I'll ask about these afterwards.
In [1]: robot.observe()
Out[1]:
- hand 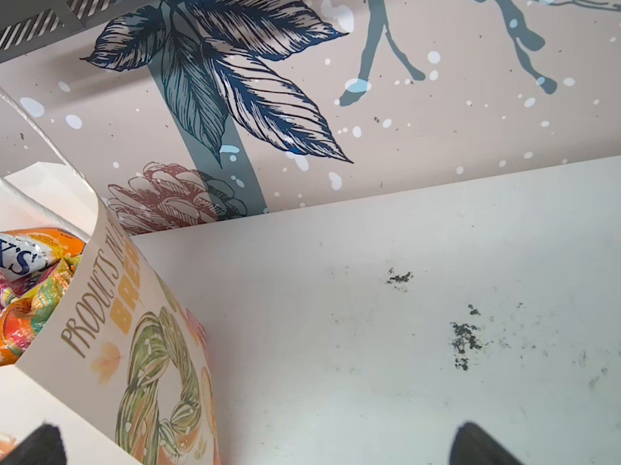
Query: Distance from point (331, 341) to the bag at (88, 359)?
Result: 27.3 centimeters.
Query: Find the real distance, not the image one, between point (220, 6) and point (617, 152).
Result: 50.4 centimeters.
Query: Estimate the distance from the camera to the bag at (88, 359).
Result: 20.1 centimeters.
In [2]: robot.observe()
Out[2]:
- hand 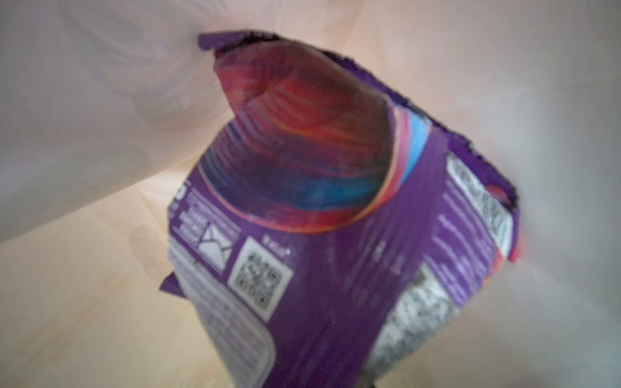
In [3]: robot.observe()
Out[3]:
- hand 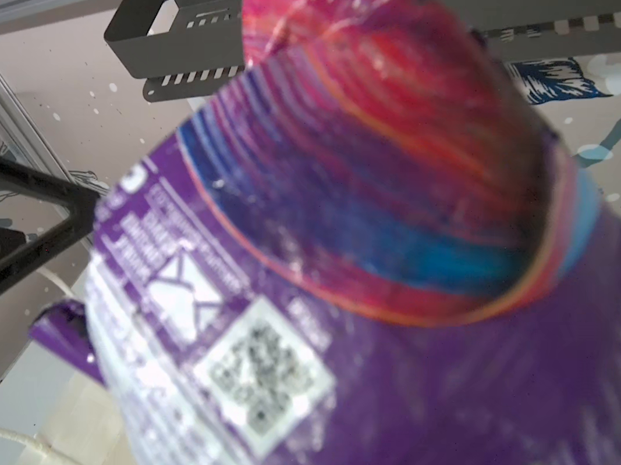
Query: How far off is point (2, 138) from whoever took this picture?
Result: 59.8 centimeters.
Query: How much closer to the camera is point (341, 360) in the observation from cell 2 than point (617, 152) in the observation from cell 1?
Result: 48.0 centimeters.
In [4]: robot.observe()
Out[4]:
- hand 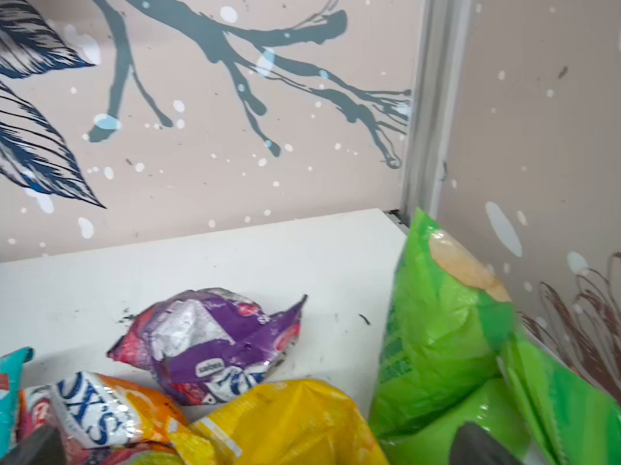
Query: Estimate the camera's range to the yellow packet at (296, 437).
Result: 21.4 centimeters.
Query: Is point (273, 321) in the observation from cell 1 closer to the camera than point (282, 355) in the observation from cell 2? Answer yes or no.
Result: No.
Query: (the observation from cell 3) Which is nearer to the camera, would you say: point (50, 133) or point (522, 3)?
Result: Point (522, 3).
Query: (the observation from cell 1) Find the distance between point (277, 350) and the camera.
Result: 43.8 centimeters.
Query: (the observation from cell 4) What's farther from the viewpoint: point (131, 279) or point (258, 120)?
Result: Point (258, 120).
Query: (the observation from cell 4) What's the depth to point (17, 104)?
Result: 39.9 centimeters.
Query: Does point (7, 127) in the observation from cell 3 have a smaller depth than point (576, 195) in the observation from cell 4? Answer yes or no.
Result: No.
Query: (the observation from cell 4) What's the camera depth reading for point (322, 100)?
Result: 50.6 centimeters.
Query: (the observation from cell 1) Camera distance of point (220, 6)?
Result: 43.1 centimeters.
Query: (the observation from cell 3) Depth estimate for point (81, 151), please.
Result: 63.7 centimeters.
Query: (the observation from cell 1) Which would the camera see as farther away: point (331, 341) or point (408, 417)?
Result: Point (331, 341).
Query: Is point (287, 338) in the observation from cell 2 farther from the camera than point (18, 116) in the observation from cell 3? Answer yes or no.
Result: No.
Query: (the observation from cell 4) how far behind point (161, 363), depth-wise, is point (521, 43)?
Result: 11.9 centimeters.
